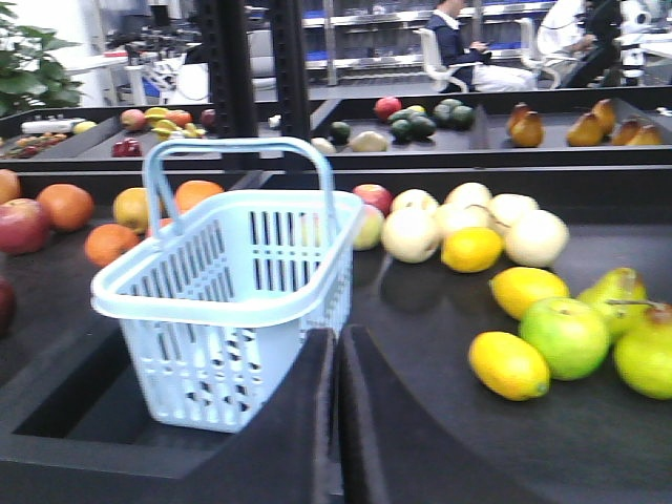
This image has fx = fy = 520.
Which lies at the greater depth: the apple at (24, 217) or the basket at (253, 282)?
That would be the apple.
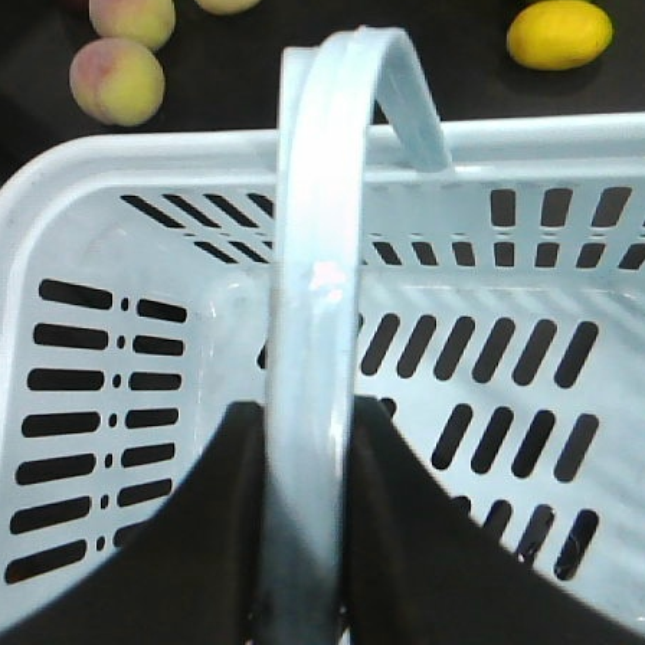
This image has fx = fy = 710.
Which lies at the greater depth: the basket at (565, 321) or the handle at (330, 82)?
That would be the basket.
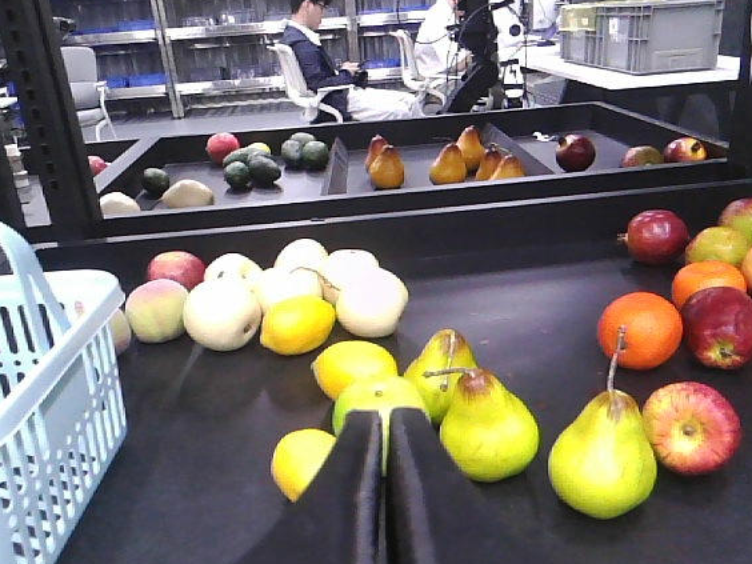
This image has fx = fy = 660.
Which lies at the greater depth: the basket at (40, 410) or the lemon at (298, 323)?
That would be the lemon.
